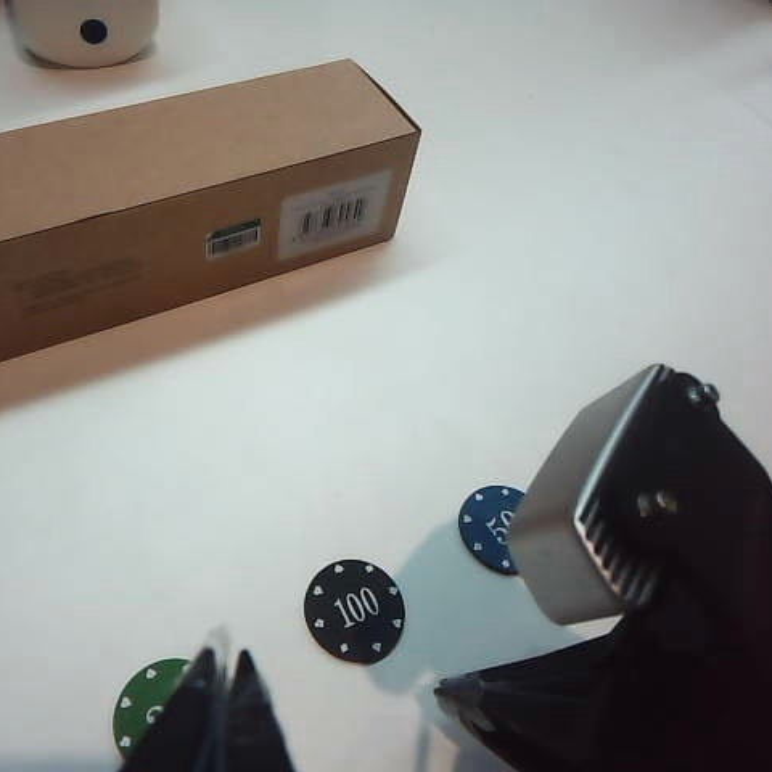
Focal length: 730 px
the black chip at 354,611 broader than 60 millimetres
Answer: No.
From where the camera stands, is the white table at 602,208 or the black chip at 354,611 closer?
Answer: For the white table at 602,208 versus the black chip at 354,611, closer to the camera is the black chip.
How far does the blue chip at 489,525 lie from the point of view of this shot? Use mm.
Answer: Seen from the camera, the blue chip at 489,525 lies at a depth of 304 millimetres.
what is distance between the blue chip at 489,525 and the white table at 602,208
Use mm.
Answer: The Euclidean distance from the blue chip at 489,525 to the white table at 602,208 measures 226 millimetres.
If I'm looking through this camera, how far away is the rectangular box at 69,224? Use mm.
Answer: Relative to the camera, the rectangular box at 69,224 sits at a depth of 290 millimetres.
